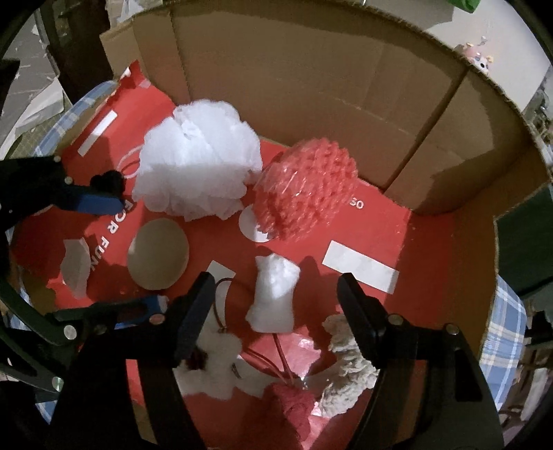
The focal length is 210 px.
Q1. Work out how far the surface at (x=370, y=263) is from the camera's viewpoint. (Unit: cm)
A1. ~15.3 centimeters.

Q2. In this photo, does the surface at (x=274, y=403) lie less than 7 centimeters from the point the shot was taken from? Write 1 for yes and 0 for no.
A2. 0

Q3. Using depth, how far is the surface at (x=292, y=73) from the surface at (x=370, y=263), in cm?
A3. ~15.1 centimeters.

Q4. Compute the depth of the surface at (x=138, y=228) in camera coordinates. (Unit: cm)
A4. ~15.5 centimeters.

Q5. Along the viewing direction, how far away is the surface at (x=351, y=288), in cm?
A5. ~9.4 centimeters.

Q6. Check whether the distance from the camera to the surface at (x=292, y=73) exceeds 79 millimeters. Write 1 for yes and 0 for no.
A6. 1

